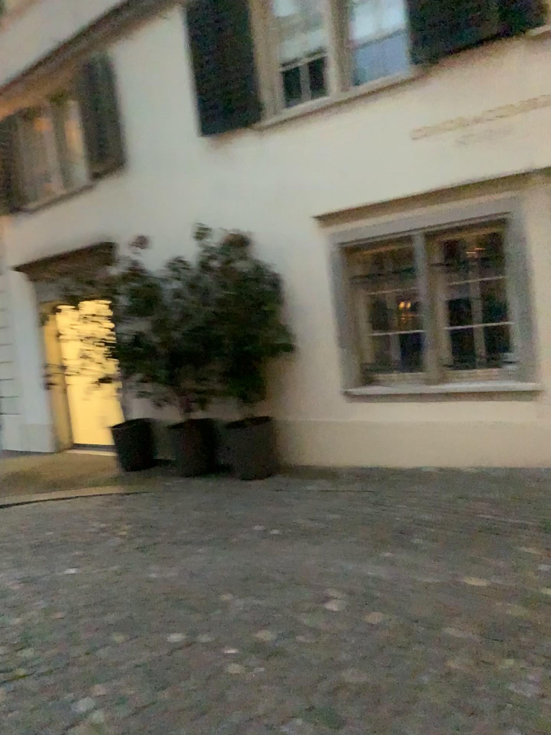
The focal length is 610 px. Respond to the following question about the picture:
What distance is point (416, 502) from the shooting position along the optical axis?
4480 millimetres

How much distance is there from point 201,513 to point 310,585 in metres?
1.74

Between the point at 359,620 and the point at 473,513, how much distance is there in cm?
157

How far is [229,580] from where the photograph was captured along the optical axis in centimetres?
346

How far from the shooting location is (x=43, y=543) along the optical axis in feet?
15.1

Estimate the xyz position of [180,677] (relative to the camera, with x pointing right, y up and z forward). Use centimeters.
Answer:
(-39, -132, 252)

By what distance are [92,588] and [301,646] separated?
1.54m

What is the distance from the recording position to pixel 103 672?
2.65 metres

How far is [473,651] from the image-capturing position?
2.45 m

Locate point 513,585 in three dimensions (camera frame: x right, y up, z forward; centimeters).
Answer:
(117, -111, 298)

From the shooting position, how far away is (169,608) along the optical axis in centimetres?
320

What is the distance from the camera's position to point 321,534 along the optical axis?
13.2 feet

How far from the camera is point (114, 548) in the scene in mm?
4270

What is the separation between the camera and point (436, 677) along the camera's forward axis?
7.58 ft

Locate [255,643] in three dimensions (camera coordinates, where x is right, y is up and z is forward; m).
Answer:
(-0.08, -1.27, 2.73)
